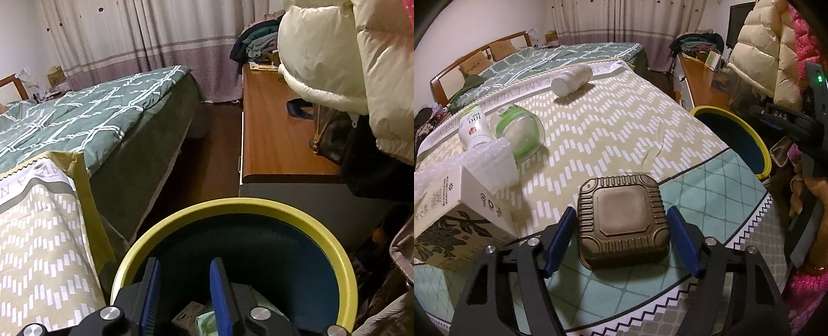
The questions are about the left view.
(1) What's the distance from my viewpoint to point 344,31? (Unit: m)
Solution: Relative to the camera, point 344,31 sits at a depth of 0.217 metres.
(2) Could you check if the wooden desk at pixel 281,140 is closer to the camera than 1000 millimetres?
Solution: yes
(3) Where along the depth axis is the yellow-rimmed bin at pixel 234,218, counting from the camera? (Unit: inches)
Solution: Seen from the camera, the yellow-rimmed bin at pixel 234,218 lies at a depth of 11.9 inches.
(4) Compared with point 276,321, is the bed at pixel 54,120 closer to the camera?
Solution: no
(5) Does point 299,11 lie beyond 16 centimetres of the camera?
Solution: yes
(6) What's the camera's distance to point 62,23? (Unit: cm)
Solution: From the viewpoint of this photo, point 62,23 is 253.1 centimetres away.
